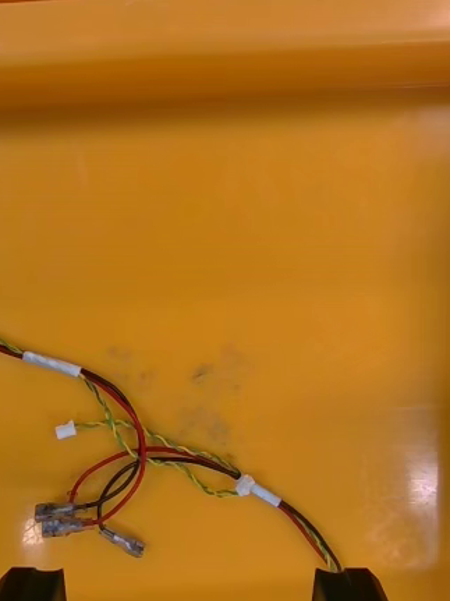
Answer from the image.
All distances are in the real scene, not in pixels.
The spot at <431, 175> lies at a distance from the spot at <153, 134> of about 109 mm.
As far as I can tell, the spot at <52, 547> is 250 mm from the camera.
distance from the spot at <354, 6> to the spot at <404, 64> is roughly 33 mm
Relative to the camera, the spot at <153, 134> sits at a depth of 207 mm.
The spot at <431, 175> is at a depth of 222 mm.
